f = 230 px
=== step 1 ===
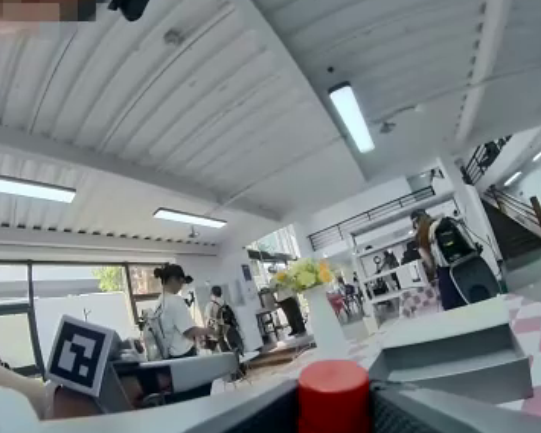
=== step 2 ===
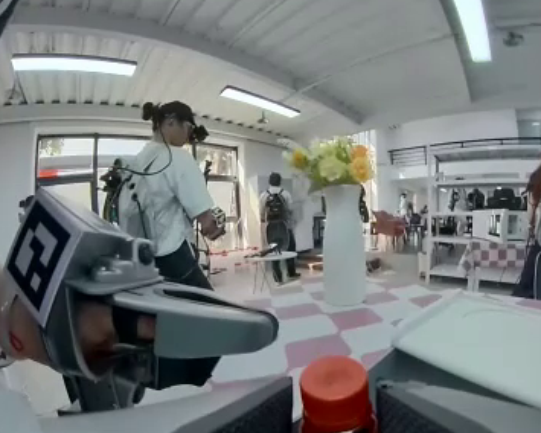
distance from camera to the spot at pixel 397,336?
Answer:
0.5 ft
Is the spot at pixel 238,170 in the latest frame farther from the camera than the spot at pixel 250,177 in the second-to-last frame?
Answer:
yes
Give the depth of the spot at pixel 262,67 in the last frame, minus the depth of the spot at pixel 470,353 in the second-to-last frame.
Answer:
8.2 ft
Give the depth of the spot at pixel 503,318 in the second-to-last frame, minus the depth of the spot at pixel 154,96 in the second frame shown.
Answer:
-10.4 ft
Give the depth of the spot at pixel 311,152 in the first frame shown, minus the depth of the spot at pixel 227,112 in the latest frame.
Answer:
-3.4 ft
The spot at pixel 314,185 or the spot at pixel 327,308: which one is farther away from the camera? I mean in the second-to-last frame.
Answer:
the spot at pixel 314,185
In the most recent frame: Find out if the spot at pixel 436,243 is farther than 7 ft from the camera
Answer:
yes
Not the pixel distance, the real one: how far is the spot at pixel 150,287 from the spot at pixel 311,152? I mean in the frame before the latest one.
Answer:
12.8 ft
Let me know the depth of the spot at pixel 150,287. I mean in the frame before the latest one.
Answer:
14.4 ft
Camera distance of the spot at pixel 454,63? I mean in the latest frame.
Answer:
6.4 ft
